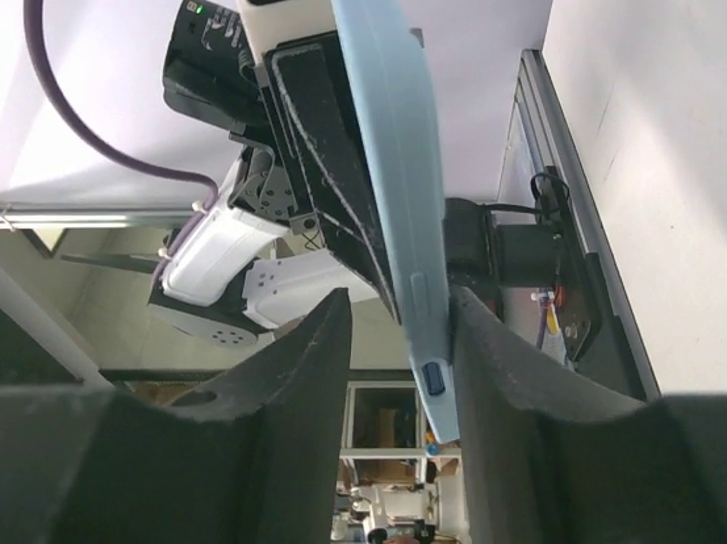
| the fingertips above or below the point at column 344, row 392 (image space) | above |
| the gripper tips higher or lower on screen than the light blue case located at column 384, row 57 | lower |
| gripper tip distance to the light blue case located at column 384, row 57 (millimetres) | 74 |
